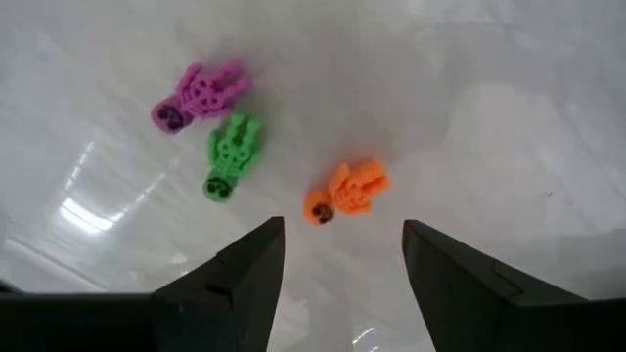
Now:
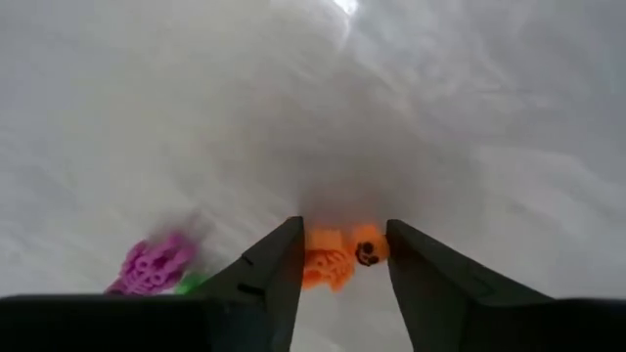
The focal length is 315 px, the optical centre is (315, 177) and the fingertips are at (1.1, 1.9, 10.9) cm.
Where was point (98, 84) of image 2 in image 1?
out of view
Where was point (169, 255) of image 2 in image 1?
[232, 79]
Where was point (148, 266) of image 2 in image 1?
[206, 86]
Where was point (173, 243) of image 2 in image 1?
[234, 69]
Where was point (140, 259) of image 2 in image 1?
[199, 78]
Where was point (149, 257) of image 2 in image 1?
[209, 77]
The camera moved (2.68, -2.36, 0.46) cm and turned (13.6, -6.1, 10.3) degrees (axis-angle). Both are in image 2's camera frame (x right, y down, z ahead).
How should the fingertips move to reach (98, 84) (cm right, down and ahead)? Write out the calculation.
Match in image 1: out of view, so can't triangulate
Estimated depth: about 11.4 cm
Right of the camera = (x - centre x) * depth / focal length = (98 - 315) * 11.4 / 315 = -7.9 cm
Down from the camera = (y - centre y) * depth / focal length = (84 - 177) * 11.4 / 315 = -3.4 cm
Offset = (right, down, depth) - fingertips = (-7.9, -3.4, 11.4) - (1.1, 1.9, 10.9) = (-9.0, -5.3, 0.5) cm
Would the fingertips close on that exact spot? no
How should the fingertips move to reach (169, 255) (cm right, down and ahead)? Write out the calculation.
Match in image 1: (232, 79)
Lens distortion: small
With the camera's turn undone = (232, 79) rotated by (-13.6, 6.1, -10.3) degrees = (261, 170)
Disparity in x = 261 - 169 = 92 px
Pixels from centre = 261 - 315 = -54 px
Depth = (focal length * move right - pixels from centre * move ahead) / disparity = (315 * 2.68 - (-54) * 0.46) / 92 = (844.2 - (-24.84)) / 92 = 869.04 / 92 = 9.4 cm
Right of the camera = (x - centre x) * depth / focal length = (169 - 315) * 9.4 / 315 = -4.4 cm
Down from the camera = (y - centre y) * depth / focal length = (255 - 177) * 9.4 / 315 = 2.3 cm
Offset = (right, down, depth) - fingertips = (-4.4, 2.3, 9.4) - (1.1, 1.9, 10.9) = (-5.5, 0.4, -1.5) cm
Would the fingertips close on that exact spot? no
